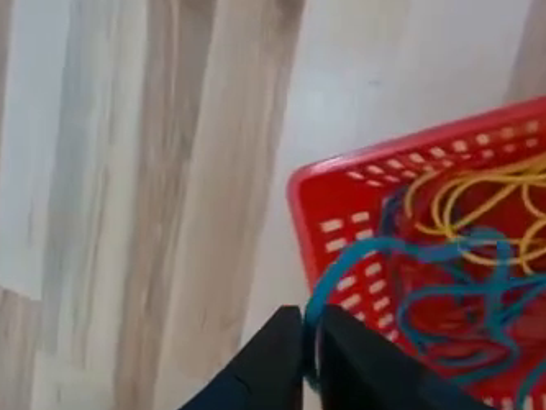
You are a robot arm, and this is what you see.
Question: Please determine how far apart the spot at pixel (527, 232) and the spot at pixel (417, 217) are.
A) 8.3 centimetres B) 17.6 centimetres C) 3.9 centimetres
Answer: C) 3.9 centimetres

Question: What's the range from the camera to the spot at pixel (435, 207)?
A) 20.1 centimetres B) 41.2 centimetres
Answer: A) 20.1 centimetres

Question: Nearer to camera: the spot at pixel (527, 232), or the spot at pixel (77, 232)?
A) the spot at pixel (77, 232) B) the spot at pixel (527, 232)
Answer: B) the spot at pixel (527, 232)

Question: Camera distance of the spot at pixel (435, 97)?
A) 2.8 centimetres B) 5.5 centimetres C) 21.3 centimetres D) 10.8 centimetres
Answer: C) 21.3 centimetres

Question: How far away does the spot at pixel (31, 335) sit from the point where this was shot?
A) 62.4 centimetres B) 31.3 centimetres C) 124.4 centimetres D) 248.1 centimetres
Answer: B) 31.3 centimetres

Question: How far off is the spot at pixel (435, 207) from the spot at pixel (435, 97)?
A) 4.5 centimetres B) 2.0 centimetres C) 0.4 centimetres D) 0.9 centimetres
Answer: A) 4.5 centimetres

